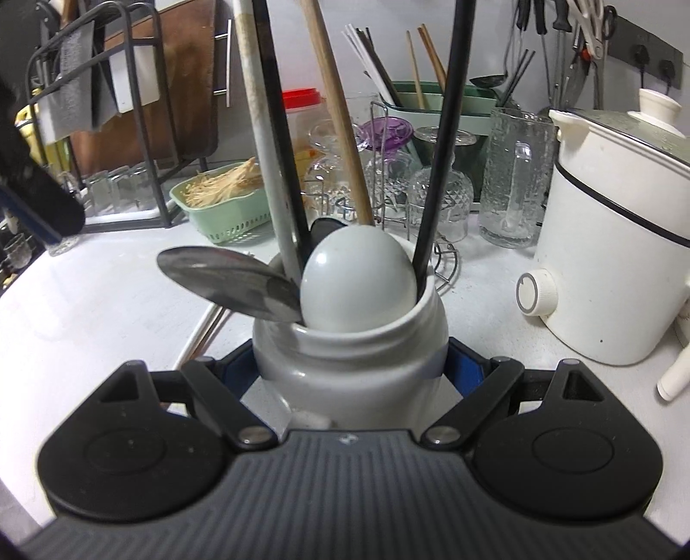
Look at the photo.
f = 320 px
Please report the distance between the lens and the spot at pixel (509,474).
(a) 7.3 inches
(b) 3.4 inches
(c) 1.6 inches
(d) 0.8 inches
c
Need depth of the spot at pixel (339,318) from the camera.
(a) 3.3 inches
(b) 1.6 inches
(c) 2.3 inches
(d) 1.2 inches
a
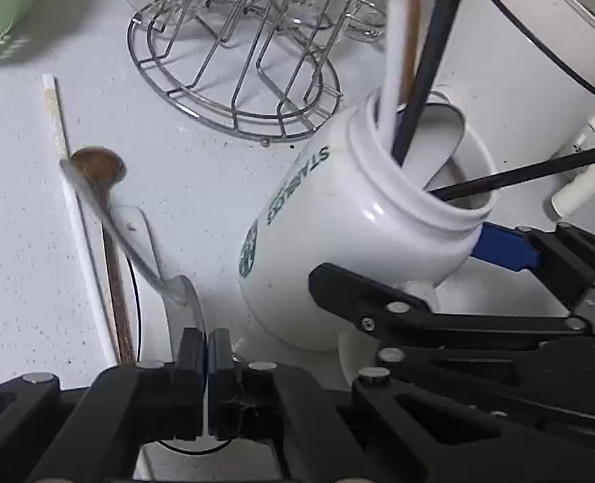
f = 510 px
Please report the distance between the lens and the spot at pixel (479,45).
(a) 41.7 inches
(b) 14.1 inches
(c) 24.3 inches
b
Need depth of the spot at pixel (105,470) from the camera.
(a) 4.5 inches
(b) 2.5 inches
b
